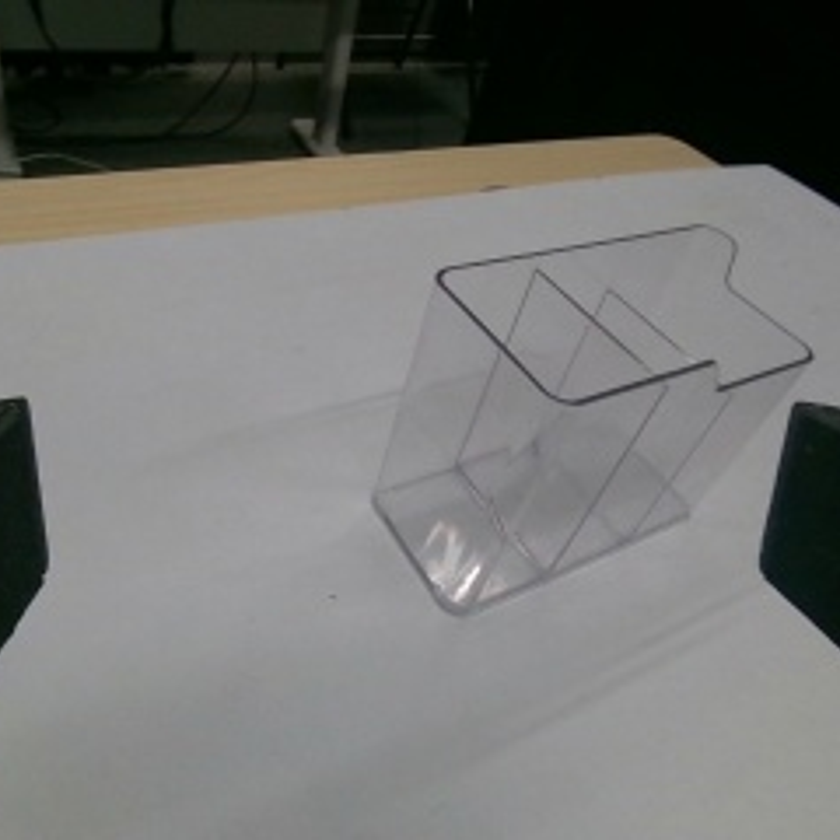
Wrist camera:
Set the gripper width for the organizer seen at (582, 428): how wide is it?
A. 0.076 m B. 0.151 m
B.
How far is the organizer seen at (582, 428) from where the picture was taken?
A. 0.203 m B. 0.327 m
A.
